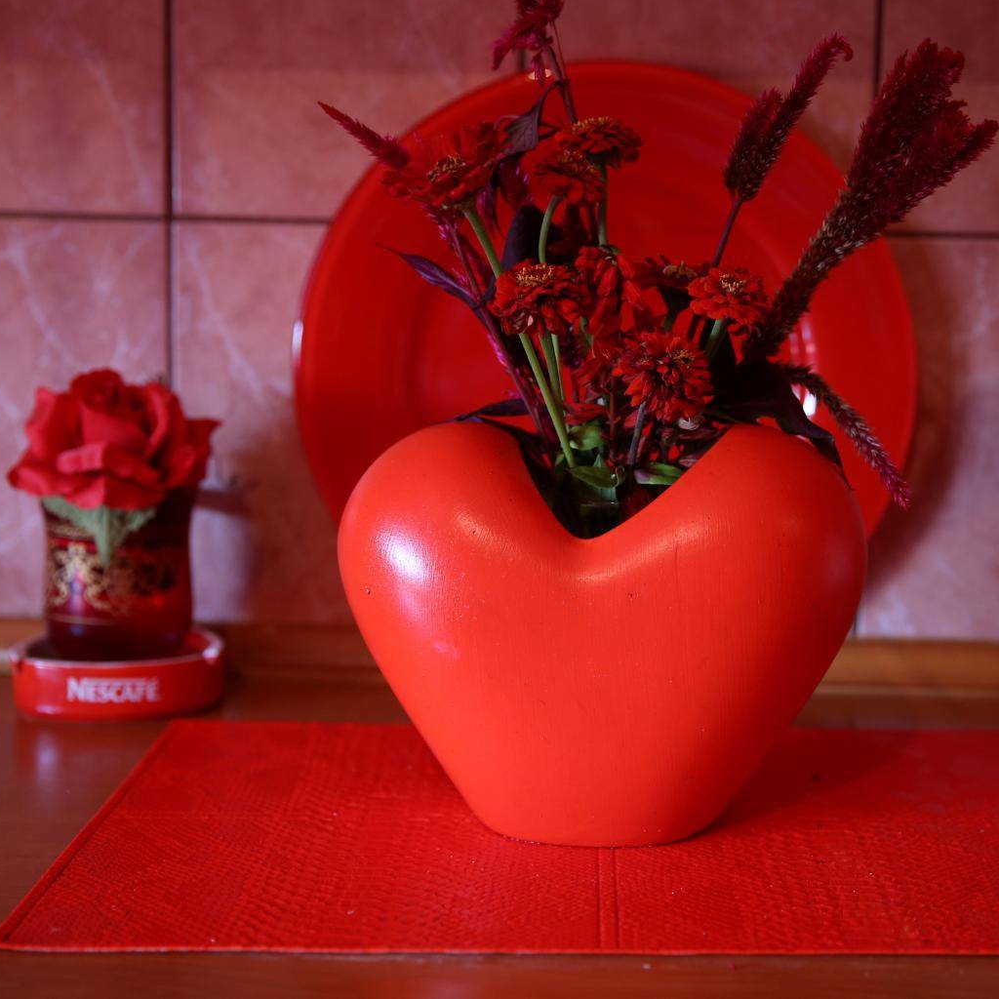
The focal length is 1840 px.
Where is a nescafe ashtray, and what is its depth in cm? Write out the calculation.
Pixel: (117, 682)
Edges: (13, 687), (221, 678)
Apparent size = √((221 - 13)² + (687 - 678)²) = 208 px
Physical size ≈ 9.9 cm
Distance = focal length · physical size / apparent size = 1840 · 9.9 / 208 = 87.6 cm
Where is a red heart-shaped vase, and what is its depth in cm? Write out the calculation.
Pixel: (601, 624)
Edges: (357, 619), (849, 624)
Apparent size = √((849 - 357)² + (624 - 619)²) = 492 px
Physical size ≈ 18.9 cm
Distance = focal length · physical size / apparent size = 1840 · 18.9 / 492 = 70.7 cm
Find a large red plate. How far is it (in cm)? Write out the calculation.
Pixel: (656, 208)
Edges: (295, 330), (880, 245)
Apparent size = √((880 - 295)² + (330 - 245)²) = 591 px
Physical size ≈ 29.8 cm
Distance = focal length · physical size / apparent size = 1840 · 29.8 / 591 = 92.8 cm
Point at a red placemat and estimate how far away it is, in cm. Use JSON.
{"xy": [492, 890], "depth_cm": 69.5}
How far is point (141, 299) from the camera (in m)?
0.953
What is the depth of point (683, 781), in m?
0.722
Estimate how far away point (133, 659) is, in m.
0.895
